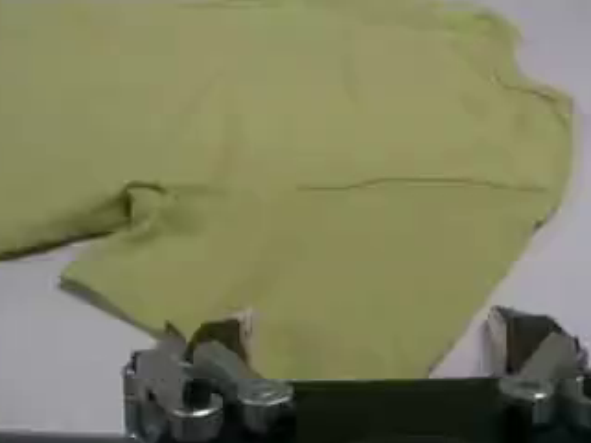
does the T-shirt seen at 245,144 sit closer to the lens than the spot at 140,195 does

No

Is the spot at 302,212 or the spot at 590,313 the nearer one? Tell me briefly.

The spot at 590,313 is the nearer one.

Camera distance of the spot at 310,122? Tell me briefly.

About 14.8 inches from the camera.

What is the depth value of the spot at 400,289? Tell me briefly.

Looks like 9.8 inches.

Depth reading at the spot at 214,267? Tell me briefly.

Around 10.6 inches.

